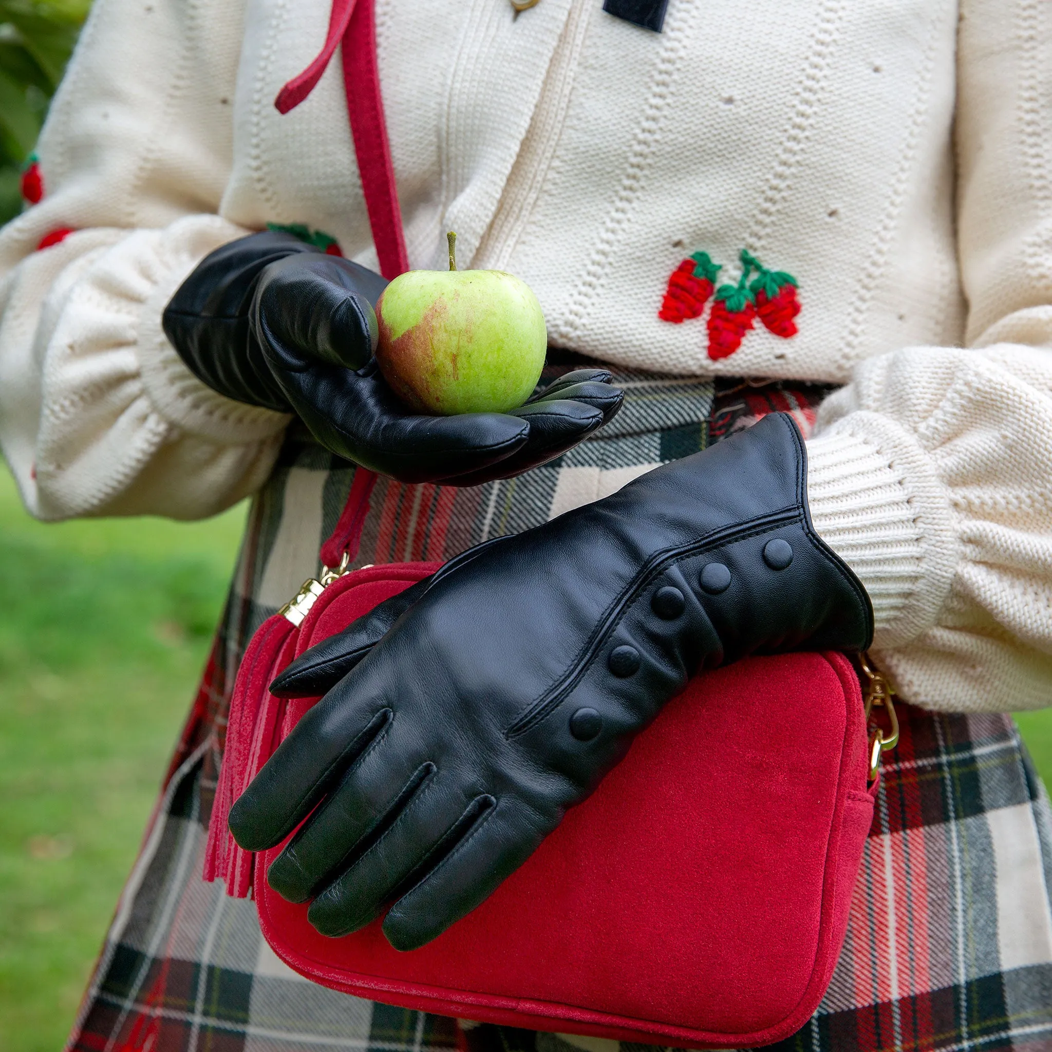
Q: What's the overall length of the gold metal clasp at <881, 700>?
A: 51 mm
Q: Judging by the image, how wide do you think the black leather glove at <536, 682> is?
A: 92 mm
Q: Estimate the green apple's real width, not how big it looks in the image.
A: 69 mm
Q: How long does the red suede tassel measure from end to end?
A: 111 mm
Q: Looking at the picture, what's the actual width of the gold metal clasp at <881, 700>?
A: 11 mm
Q: how long is the thing, the black leather glove at <536, 682>
A: 234 mm
